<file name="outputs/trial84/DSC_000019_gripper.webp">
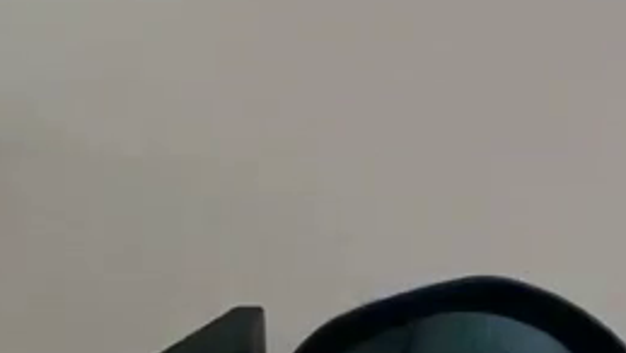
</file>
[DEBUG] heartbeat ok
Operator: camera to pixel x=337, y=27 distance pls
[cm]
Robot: 28.6 cm
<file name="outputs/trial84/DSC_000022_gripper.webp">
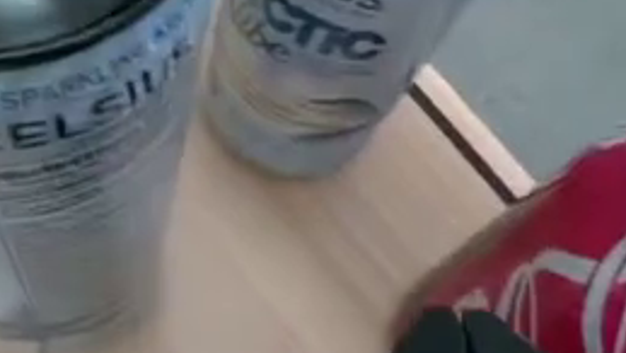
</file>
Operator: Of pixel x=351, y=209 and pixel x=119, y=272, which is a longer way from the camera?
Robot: pixel x=351, y=209
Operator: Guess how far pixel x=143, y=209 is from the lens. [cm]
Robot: 13.4 cm
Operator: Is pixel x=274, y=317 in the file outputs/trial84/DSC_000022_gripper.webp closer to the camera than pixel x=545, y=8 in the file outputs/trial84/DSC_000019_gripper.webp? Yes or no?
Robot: yes
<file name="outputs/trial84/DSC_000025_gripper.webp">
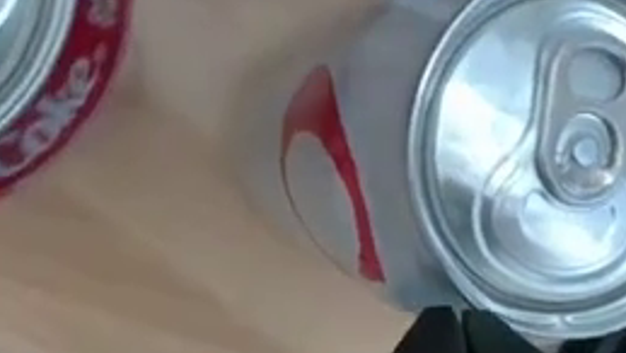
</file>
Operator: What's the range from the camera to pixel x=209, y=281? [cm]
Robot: 22.9 cm
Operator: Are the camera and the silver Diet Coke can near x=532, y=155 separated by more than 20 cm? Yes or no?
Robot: no
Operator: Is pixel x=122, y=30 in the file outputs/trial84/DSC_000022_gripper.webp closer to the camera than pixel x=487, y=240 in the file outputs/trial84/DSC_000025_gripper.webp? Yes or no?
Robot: yes
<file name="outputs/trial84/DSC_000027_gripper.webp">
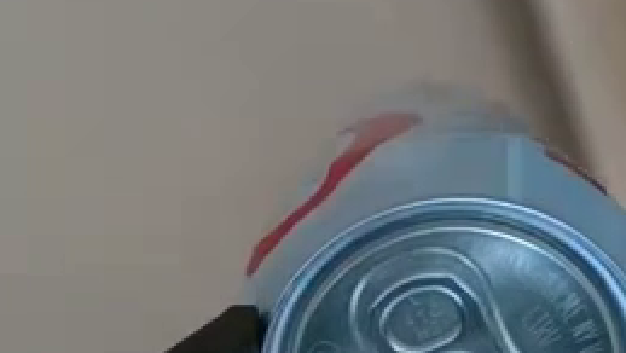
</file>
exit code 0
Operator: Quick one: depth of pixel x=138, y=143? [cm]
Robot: 29.8 cm
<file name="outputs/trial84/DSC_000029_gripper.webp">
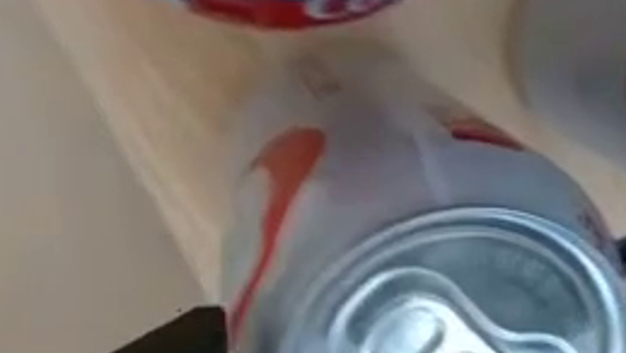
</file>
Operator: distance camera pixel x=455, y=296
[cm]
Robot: 10.8 cm
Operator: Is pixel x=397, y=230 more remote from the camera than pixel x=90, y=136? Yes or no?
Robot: no
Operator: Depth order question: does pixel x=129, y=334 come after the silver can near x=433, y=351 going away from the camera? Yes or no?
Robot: yes
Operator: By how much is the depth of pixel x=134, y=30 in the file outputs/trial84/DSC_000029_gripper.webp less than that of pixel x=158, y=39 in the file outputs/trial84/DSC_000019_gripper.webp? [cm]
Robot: 4.5 cm
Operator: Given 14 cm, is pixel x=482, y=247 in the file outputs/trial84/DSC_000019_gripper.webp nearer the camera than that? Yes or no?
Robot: no
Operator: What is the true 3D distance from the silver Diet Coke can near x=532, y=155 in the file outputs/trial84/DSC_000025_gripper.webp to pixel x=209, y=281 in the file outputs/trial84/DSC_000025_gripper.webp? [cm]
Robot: 12.3 cm
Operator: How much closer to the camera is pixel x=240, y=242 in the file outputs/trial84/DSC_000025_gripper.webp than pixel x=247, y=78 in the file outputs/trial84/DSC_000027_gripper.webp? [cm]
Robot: 7.3 cm
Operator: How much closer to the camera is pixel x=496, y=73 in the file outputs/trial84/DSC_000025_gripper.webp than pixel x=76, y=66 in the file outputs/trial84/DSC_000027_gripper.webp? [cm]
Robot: 16.1 cm
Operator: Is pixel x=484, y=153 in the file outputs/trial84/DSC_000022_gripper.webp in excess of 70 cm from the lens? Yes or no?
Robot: no
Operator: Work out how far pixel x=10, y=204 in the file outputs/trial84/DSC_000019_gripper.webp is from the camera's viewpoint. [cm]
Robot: 26.0 cm
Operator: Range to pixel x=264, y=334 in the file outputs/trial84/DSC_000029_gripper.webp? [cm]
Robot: 11.5 cm
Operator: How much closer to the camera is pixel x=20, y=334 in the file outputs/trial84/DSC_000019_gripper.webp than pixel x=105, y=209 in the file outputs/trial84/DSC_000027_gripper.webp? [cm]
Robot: 5.5 cm
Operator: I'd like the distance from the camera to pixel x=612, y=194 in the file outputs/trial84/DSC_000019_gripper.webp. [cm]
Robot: 26.7 cm
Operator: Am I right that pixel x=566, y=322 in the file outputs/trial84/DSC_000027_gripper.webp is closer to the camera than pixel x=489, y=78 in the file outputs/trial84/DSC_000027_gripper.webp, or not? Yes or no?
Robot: yes
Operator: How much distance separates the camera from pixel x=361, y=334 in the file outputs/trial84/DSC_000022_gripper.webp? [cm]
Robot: 23.3 cm
